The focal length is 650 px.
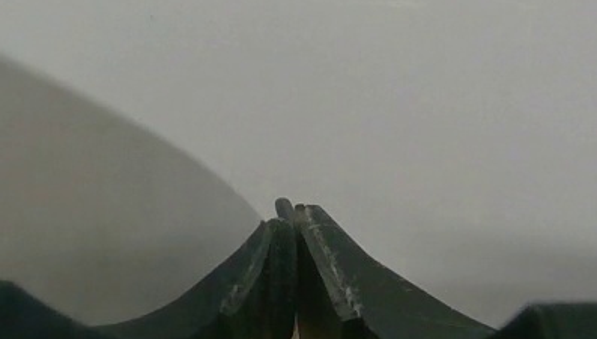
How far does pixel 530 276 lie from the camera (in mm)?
434

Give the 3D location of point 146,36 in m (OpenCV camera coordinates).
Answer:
(-0.089, -0.077, 0.373)

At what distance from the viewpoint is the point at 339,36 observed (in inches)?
13.11

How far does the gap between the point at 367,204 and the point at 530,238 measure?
98 millimetres

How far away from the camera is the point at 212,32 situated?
355mm

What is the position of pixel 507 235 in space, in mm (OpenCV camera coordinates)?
(126, 40, 412)

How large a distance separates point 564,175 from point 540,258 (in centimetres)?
7.7

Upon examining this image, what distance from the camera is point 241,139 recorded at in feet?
1.365

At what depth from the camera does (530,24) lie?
0.298m

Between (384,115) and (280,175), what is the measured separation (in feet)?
0.315

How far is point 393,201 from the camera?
0.419 m

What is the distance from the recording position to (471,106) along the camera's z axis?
343 mm

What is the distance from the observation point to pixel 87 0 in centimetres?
36.3

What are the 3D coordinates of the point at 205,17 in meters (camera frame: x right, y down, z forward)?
(-0.051, -0.082, 0.348)

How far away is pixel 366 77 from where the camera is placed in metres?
0.349
